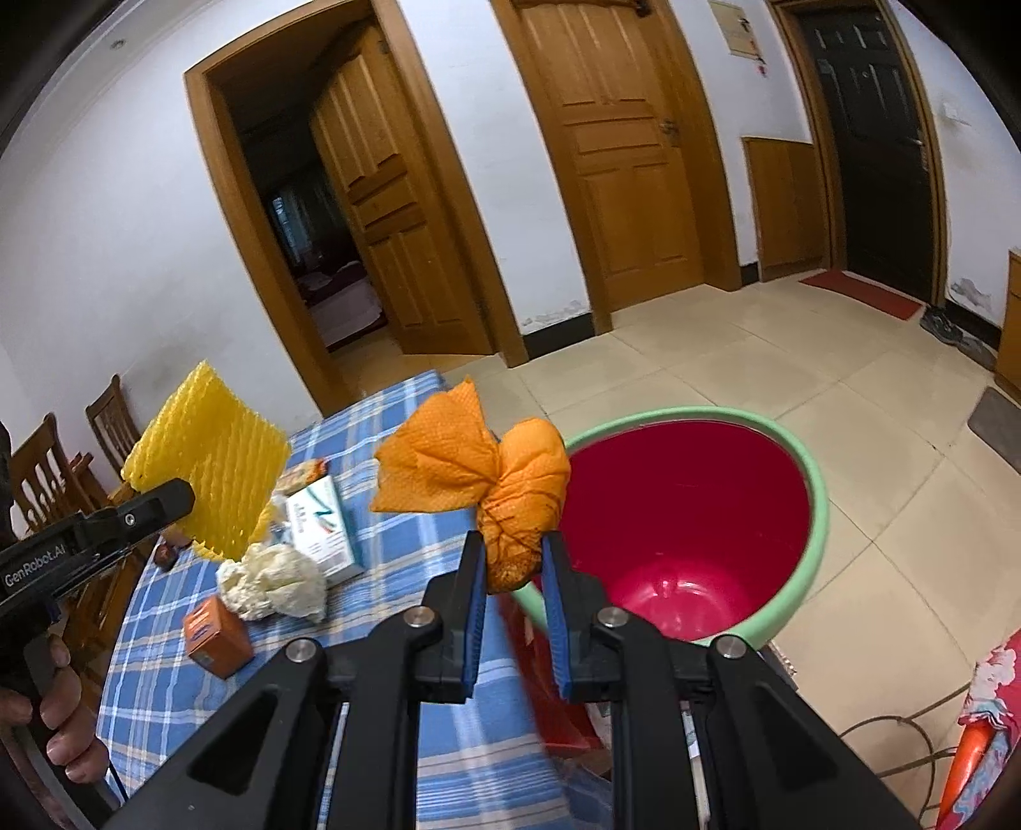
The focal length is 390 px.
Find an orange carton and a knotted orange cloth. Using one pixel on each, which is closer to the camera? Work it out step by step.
Orange carton: at (217, 643), depth: about 20.2 cm
Knotted orange cloth: at (445, 459), depth: about 11.4 cm
Comparison: 11.4 < 20.2
Closer: knotted orange cloth
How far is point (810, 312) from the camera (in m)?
1.429
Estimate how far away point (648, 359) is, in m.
1.493
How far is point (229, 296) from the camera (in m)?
1.253
